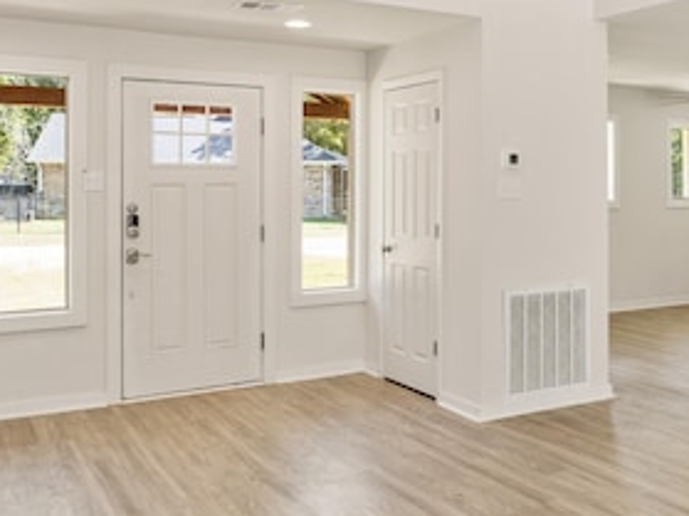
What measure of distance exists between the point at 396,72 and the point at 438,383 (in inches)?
85.2

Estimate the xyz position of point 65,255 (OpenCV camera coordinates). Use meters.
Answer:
(-1.72, -0.03, 5.63)

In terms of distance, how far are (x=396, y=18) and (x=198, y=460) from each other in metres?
2.70

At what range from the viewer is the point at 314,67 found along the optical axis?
6.15m

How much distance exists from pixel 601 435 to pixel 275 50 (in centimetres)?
341

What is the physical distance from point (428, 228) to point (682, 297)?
5.26 metres

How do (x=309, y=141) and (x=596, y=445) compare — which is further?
(x=309, y=141)

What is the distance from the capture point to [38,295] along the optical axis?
560 centimetres

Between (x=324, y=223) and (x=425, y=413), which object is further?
(x=324, y=223)

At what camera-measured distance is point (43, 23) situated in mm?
5422

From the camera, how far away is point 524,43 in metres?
5.03

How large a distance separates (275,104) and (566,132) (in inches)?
82.3

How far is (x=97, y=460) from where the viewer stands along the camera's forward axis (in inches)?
183

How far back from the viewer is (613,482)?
3.96 metres

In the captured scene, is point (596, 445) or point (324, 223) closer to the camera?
point (596, 445)

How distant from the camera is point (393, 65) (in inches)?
233

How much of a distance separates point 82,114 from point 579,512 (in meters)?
3.84

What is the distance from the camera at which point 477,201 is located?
5037 mm

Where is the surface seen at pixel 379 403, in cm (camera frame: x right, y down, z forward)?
(24, 93, 555)

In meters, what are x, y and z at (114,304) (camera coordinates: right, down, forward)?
(-1.45, 0.29, 5.74)

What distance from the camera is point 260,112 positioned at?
6.03 m
